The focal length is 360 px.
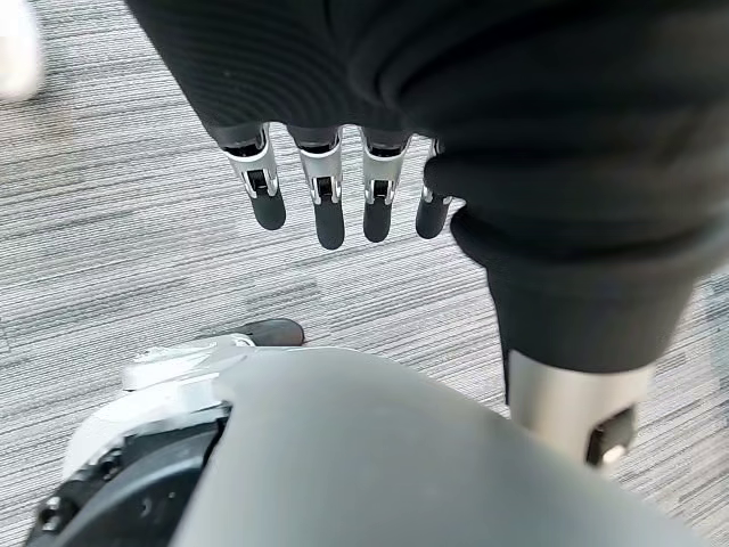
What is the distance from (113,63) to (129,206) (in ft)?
0.72

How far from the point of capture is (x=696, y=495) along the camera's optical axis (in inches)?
33.13

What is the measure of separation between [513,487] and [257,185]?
13.8cm

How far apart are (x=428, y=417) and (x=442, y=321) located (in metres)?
0.59

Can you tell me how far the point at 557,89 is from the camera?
0.169 feet

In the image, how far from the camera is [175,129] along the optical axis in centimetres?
56.5

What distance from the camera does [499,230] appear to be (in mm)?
70

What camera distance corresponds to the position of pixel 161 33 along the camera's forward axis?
0.220 ft

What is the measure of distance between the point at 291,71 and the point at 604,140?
0.06m

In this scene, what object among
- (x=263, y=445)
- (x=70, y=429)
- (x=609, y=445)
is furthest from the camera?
(x=70, y=429)

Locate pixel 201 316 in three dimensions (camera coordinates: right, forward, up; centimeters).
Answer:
(-27.4, 57.7, -3.5)

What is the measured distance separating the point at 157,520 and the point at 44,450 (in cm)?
58.3

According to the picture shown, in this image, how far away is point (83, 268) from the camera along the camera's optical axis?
539 millimetres

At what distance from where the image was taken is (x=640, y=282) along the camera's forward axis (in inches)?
2.43

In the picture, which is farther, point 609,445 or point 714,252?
point 609,445

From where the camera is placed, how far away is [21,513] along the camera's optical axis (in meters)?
0.52

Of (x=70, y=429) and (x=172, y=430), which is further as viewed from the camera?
(x=70, y=429)

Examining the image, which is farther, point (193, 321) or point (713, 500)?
point (713, 500)

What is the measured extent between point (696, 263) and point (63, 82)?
76.0 cm

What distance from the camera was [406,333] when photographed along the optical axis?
0.66 metres

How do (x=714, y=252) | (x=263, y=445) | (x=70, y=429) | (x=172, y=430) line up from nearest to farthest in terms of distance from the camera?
(x=714, y=252) < (x=263, y=445) < (x=172, y=430) < (x=70, y=429)

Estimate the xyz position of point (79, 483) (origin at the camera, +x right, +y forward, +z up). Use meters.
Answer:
(-0.132, 0.161, -0.085)

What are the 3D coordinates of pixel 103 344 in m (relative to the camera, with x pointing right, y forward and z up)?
(-0.407, 0.546, -0.077)
